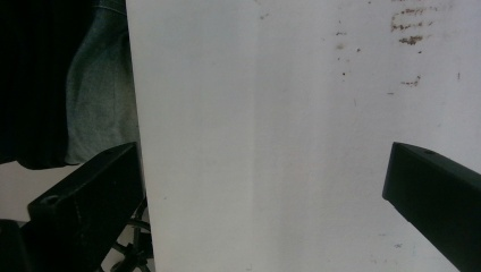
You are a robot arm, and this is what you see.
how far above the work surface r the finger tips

Roughly 0.107 metres.

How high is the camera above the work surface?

Roughly 0.218 metres.

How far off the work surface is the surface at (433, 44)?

Roughly 0.000 metres.

